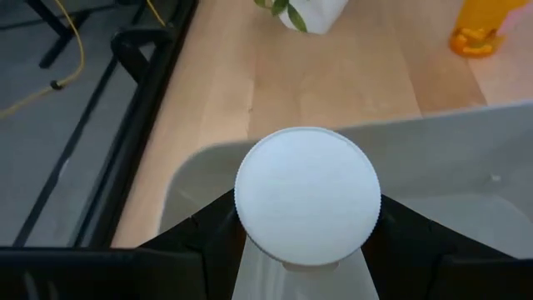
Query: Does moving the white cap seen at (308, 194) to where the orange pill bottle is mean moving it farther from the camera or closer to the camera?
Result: farther
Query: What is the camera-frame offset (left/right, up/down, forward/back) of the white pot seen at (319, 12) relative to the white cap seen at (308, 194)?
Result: right by 3 centimetres / up by 14 centimetres / forward by 17 centimetres
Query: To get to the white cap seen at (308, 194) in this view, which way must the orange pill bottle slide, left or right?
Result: left
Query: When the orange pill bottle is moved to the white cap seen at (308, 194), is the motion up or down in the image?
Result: down
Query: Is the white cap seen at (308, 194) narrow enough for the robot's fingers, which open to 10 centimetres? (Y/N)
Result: Y
